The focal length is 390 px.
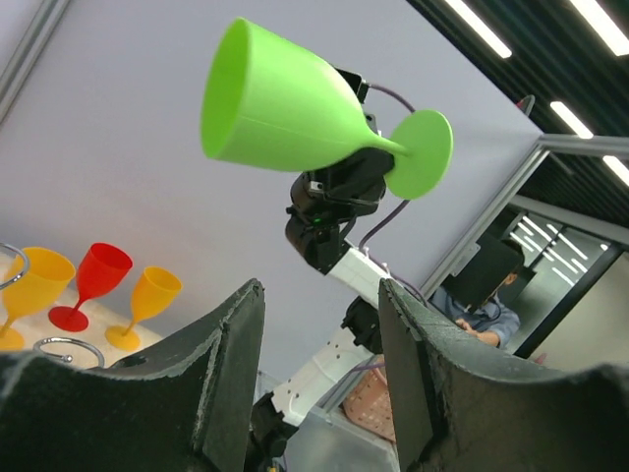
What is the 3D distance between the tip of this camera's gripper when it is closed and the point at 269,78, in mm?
123

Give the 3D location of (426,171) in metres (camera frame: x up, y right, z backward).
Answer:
(0.053, 0.086, -0.311)

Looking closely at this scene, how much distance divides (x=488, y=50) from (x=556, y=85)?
0.57 m

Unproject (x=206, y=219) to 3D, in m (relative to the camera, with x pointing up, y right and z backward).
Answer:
(0.039, -0.264, -0.899)

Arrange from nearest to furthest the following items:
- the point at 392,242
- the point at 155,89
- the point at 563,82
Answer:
the point at 155,89, the point at 392,242, the point at 563,82

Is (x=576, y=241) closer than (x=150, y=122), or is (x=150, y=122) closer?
(x=150, y=122)

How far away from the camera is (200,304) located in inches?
37.83

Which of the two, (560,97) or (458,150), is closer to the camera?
(458,150)

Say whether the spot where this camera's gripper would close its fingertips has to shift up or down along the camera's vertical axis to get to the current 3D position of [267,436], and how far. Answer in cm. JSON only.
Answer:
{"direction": "down", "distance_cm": 32.9}

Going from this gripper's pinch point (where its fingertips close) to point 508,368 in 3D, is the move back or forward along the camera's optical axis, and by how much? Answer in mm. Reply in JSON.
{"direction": "back", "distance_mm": 85}

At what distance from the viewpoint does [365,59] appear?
831mm

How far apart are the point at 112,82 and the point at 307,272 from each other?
0.60 meters

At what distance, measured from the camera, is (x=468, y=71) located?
2.850 feet

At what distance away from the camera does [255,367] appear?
0.13 m

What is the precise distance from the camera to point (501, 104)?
905 mm

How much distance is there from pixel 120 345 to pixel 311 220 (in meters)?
0.55

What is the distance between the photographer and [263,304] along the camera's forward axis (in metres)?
0.15

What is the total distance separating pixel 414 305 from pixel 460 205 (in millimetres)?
925

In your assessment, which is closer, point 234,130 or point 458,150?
point 234,130

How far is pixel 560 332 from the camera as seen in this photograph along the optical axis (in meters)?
3.94

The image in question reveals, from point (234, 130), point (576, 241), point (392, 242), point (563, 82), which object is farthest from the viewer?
point (576, 241)

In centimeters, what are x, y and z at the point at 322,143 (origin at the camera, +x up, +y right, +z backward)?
(5.9, 0.2, -24.2)

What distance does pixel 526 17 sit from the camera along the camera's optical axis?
2.41 metres

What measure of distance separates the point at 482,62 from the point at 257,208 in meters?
3.02

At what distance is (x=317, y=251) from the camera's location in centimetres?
50.3

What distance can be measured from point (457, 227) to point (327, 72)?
0.83 metres

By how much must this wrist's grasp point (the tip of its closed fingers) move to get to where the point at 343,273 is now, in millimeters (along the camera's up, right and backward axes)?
(-34, 34, -403)
